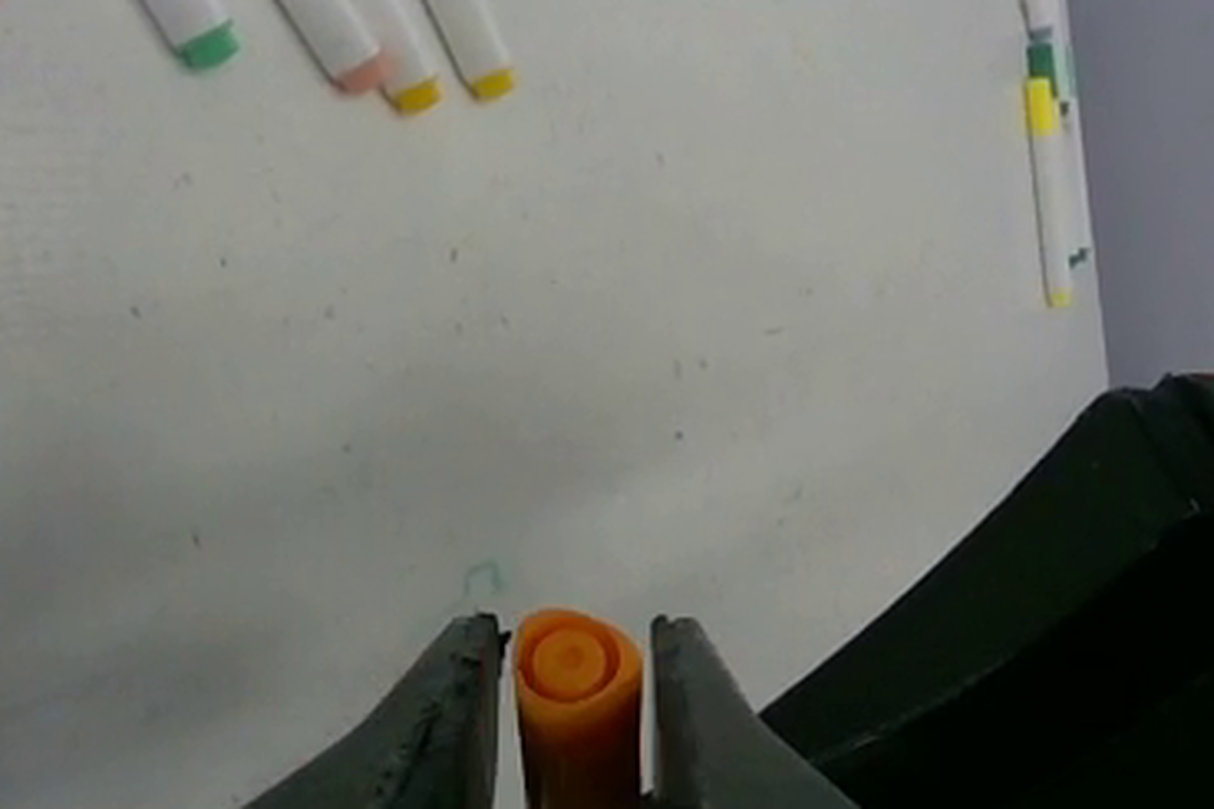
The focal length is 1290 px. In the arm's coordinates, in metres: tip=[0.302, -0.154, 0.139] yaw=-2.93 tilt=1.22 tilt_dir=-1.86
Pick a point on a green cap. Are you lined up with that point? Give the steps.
Green cap: pixel (206, 51)
Spot straight below the gripper: (15, 611)
Offset right in the picture ~ 0.028 m
Offset up in the picture ~ 0.112 m
Picture right, in the arm's axes = (cos(yaw), sin(yaw)) = (cos(-2.93), sin(-2.93)) = (-0.978, -0.210)
Picture up, in the arm's axes = (-sin(yaw), cos(yaw)) = (0.210, -0.978)
Move = offset right * picture right + offset up * picture up = 0.028 * (-0.978, -0.210) + 0.112 * (0.210, -0.978) = (-0.004, -0.115) m
Target = tip + move = (0.302, -0.154) + (-0.004, -0.115) = (0.298, -0.269) m
Length of the move = sqrt((-0.004)**2 + (-0.115)**2) = 0.115 m
Lined up (within 0.02 m)? 0.115 >= 0.02, so no
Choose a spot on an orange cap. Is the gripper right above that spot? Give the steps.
Orange cap: pixel (572, 668)
Spot straight below the gripper: (15, 611)
Offset right in the picture ~ -0.024 m, after correcting for the viewing angle (in raw pixels, the point is right of the landing spot)
Offset up in the picture ~ -0.003 m
Picture right, in the arm's axes = (cos(yaw), sin(yaw)) = (cos(-2.93), sin(-2.93)) = (-0.978, -0.210)
Picture up, in the arm's axes = (-sin(yaw), cos(yaw)) = (0.210, -0.978)
Move = offset right * picture right + offset up * picture up = -0.024 * (-0.978, -0.210) + (-0.003) * (0.210, -0.978) = (0.023, 0.008) m
Target = tip + move = (0.302, -0.154) + (0.023, 0.008) = (0.325, -0.146) m
Length of the move = sqrt(0.023**2 + 0.008**2) = 0.024 m
Lined up (within 0.02 m)? 0.024 >= 0.02, so no
